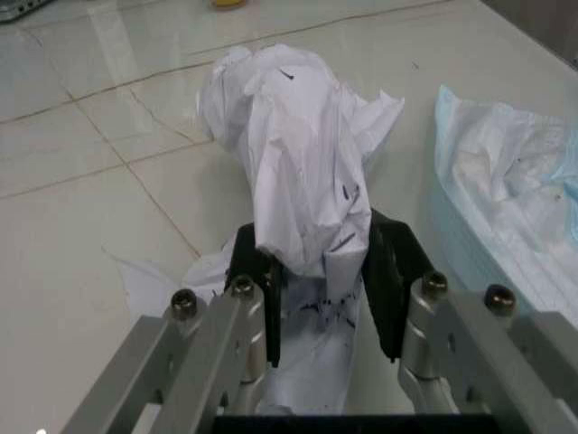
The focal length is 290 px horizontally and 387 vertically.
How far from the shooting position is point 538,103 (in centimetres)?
20.1

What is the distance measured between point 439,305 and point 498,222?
8.7cm

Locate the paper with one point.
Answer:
(298, 155)

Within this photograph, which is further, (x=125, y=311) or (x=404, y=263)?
(x=125, y=311)

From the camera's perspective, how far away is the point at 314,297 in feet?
0.413

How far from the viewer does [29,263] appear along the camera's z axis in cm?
16.0

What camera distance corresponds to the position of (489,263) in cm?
13.2

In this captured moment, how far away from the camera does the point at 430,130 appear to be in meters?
0.197

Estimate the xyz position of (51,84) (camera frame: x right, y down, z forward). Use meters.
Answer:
(-0.257, -0.106, 0.317)

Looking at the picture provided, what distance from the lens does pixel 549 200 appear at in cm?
14.9

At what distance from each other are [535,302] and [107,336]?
0.597 ft

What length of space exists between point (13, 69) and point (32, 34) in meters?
0.122

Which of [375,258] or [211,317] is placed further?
[375,258]

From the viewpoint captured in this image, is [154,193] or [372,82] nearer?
[154,193]

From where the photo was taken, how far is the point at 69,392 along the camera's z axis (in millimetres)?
116

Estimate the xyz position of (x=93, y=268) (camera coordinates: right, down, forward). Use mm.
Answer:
(-102, 21, 153)

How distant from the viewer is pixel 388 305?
0.101 metres

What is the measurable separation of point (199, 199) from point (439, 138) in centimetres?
15.6
